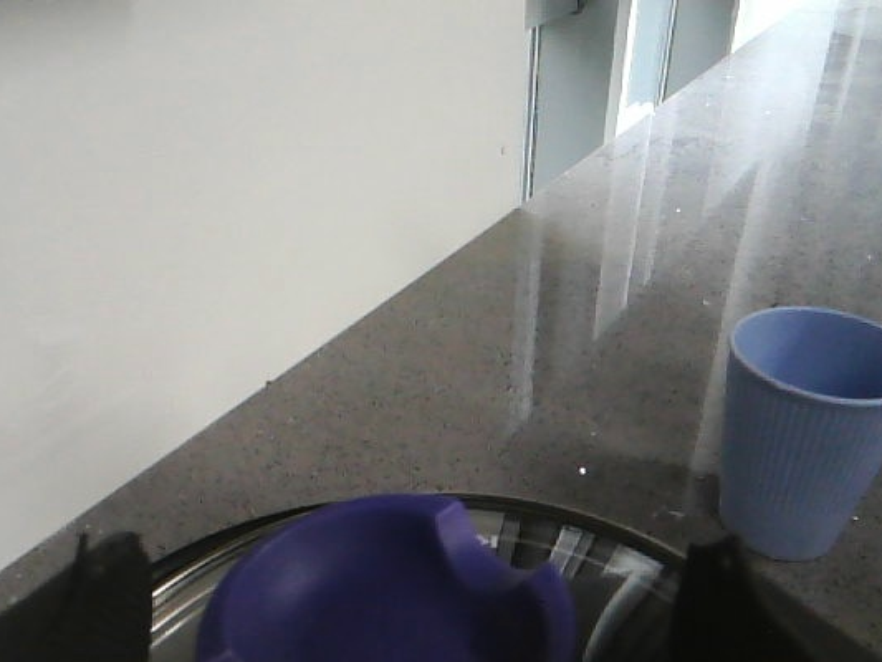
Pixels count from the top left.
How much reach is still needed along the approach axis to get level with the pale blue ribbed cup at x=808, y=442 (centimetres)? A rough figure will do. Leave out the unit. 22
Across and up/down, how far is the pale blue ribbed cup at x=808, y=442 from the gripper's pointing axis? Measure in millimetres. right by 173, then down by 85
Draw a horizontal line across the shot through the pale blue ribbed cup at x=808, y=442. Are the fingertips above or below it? below
